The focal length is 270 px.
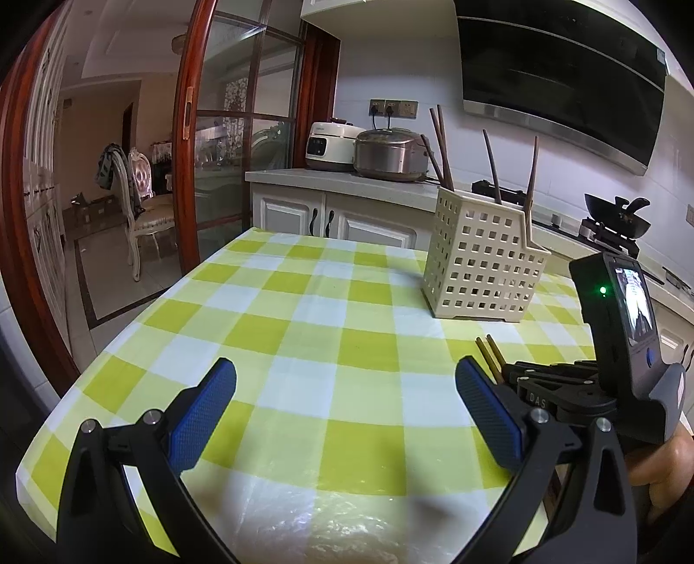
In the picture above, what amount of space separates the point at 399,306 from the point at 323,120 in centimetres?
136.9

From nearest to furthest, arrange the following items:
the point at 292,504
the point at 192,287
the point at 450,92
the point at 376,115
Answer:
the point at 292,504 → the point at 192,287 → the point at 450,92 → the point at 376,115

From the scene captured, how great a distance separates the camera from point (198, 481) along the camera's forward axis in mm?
117

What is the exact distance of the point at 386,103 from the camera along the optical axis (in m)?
1.121

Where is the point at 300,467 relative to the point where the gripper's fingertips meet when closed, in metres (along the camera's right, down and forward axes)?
(-0.029, 0.082, 0.012)

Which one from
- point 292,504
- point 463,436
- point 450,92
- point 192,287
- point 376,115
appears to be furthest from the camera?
point 376,115

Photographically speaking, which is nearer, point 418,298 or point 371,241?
point 418,298

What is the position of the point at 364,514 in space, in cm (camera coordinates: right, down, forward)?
(1.1, 13.6, 11.6)

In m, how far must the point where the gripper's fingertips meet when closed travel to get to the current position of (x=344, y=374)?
0.102

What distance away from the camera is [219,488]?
0.382 ft

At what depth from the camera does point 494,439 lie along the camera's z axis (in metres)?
0.071

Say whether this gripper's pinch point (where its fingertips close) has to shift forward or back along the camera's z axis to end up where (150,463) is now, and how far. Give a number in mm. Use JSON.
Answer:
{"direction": "back", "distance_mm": 85}

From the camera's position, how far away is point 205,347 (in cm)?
22.9

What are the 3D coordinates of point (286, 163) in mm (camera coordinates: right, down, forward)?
(-340, -696, 1394)

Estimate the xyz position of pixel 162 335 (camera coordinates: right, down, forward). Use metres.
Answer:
(-0.194, 0.053, 0.232)

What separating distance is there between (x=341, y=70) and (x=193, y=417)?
166.5cm

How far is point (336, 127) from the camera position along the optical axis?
1013mm

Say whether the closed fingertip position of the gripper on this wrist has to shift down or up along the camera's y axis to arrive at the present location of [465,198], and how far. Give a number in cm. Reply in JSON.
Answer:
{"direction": "up", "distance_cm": 12.3}

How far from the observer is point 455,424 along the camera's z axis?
17.8 cm

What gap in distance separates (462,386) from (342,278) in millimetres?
293

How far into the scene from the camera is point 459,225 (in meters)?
0.256

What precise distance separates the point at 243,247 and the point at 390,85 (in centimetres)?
120.1

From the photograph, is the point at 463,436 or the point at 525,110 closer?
the point at 463,436

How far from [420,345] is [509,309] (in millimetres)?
146

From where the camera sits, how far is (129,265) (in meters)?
1.913

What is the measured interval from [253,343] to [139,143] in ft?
15.217
